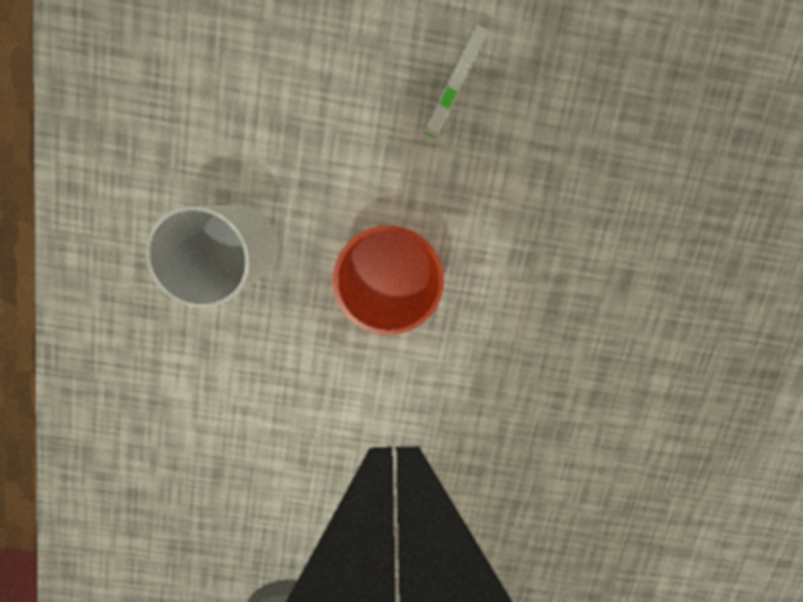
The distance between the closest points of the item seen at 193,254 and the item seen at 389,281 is 5 centimetres.
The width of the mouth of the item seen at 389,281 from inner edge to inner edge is 7 centimetres.
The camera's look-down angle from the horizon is 77 deg.
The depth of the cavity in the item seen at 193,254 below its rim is 7 centimetres.
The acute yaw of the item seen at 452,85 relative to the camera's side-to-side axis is 63 deg.
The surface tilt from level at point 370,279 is 0 deg.
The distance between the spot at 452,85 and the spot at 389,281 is 15 centimetres.
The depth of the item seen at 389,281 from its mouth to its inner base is 5 centimetres.
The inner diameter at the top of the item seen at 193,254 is 6 centimetres.
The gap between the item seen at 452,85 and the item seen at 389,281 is 7 centimetres.
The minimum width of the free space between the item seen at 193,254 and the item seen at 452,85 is 13 centimetres.
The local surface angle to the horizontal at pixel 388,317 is 85 deg.
